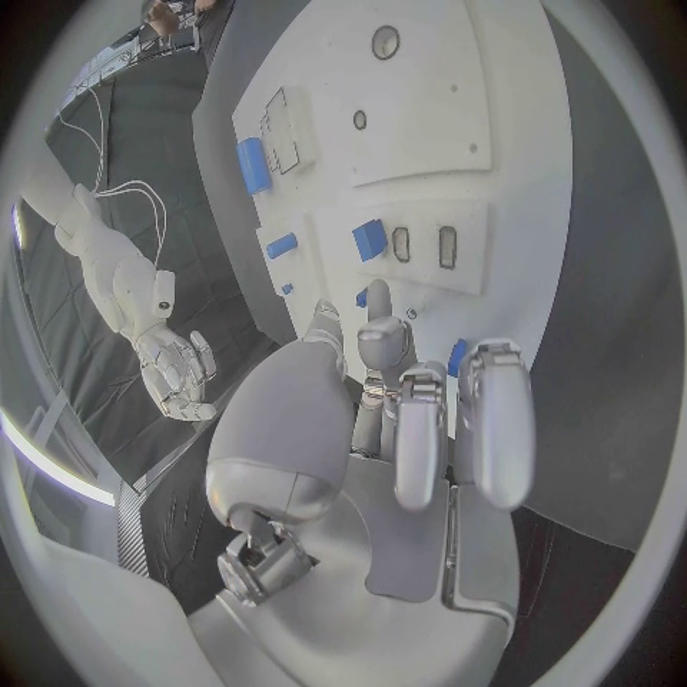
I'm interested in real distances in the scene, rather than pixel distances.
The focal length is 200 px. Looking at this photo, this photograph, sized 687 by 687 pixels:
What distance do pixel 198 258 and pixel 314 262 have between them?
99.7 cm

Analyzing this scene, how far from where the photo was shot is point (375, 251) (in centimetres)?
14.0

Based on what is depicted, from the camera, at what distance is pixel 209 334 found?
3.266ft

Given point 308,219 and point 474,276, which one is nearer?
point 474,276

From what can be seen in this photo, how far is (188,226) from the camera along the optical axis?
711mm

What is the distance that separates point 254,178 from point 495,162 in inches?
10.19

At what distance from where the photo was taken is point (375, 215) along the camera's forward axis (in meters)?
0.144

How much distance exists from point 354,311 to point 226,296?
111.7 centimetres

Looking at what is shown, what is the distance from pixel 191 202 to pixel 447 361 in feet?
3.815

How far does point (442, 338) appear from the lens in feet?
0.533

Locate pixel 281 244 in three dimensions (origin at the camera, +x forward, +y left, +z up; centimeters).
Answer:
(21.3, 7.9, 9.8)

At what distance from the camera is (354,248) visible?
183 mm

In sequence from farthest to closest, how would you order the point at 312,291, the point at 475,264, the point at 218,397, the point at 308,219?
the point at 218,397
the point at 312,291
the point at 308,219
the point at 475,264

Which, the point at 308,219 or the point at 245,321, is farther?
the point at 245,321

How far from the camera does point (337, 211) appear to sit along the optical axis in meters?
0.174

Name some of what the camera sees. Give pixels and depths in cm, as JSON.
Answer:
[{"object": "gear", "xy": [458, 354], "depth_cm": 14.1}]

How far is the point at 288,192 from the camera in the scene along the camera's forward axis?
0.209 m

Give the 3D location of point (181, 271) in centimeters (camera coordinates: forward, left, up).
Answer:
(74.9, 84.9, 30.6)
